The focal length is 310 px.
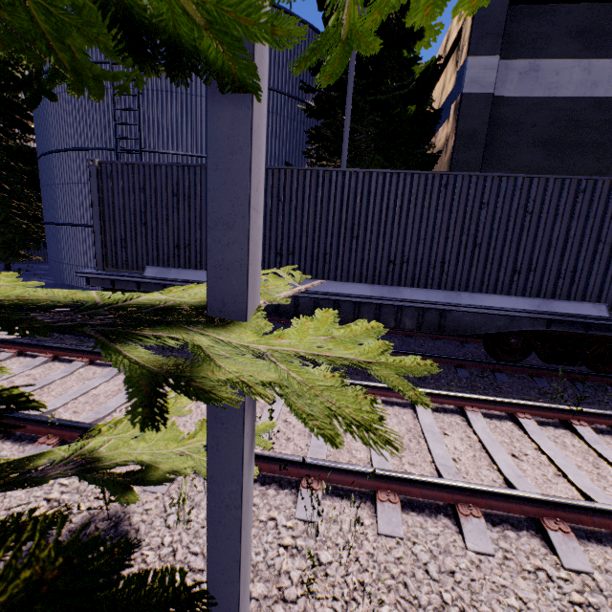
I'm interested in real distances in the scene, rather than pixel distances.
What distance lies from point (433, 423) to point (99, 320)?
185 inches

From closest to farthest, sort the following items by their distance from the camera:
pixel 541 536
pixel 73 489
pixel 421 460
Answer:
pixel 541 536 → pixel 73 489 → pixel 421 460

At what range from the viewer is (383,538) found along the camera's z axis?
2736mm

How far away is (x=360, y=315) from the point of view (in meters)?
6.90

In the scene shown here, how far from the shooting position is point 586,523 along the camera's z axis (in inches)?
113

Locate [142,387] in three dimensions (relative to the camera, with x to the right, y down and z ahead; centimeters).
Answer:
(-39, 19, 73)

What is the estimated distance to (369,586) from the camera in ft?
7.87

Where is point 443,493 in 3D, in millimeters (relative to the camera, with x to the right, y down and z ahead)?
(1380, 1890, 3078)

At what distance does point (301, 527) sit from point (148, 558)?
4.20 ft

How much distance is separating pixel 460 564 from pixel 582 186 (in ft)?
22.4

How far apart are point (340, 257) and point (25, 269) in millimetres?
21470

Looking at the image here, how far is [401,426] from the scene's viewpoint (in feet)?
14.8

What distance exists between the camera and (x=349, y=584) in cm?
239

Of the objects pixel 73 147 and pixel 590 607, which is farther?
pixel 73 147

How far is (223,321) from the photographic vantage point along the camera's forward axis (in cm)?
124

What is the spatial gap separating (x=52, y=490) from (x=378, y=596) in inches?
124

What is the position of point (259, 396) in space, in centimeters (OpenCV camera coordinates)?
(-13, 25, 84)

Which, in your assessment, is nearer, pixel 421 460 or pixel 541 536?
pixel 541 536

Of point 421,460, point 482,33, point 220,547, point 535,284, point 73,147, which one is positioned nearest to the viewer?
point 220,547

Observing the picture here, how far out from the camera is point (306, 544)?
2.66 m

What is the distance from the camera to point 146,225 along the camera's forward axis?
291 inches

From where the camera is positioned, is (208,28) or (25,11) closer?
(208,28)

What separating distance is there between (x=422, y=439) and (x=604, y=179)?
604cm
